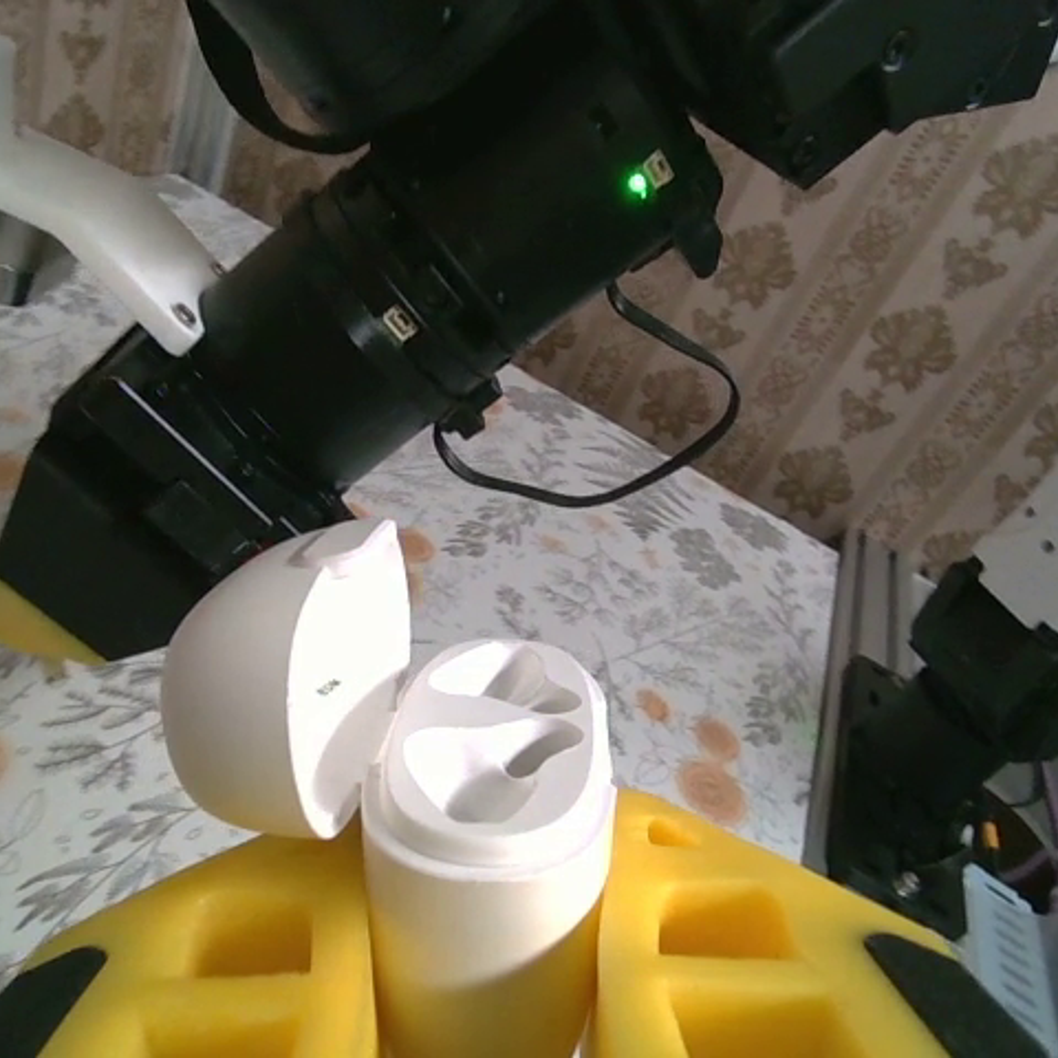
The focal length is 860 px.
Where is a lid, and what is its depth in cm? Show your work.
Pixel: (305, 633)
Opposite edges: (285, 543), (285, 834)
Size in pixels = 834 - 543 = 291 px
Real size ~ 2.4 cm
Depth = focal length * real size / size in pixels = 860 * 2.4 / 291 = 7.1 cm
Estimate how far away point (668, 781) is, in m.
0.432
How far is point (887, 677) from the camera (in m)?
0.567
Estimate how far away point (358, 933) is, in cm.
6.4
